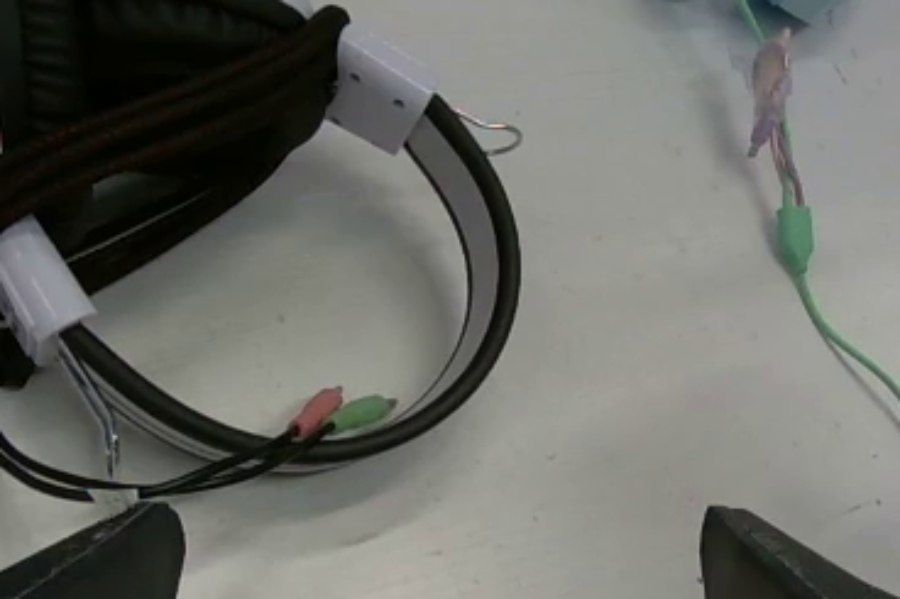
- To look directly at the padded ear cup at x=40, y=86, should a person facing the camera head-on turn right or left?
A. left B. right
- B
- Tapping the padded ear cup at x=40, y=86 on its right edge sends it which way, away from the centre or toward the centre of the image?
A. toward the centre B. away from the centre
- B
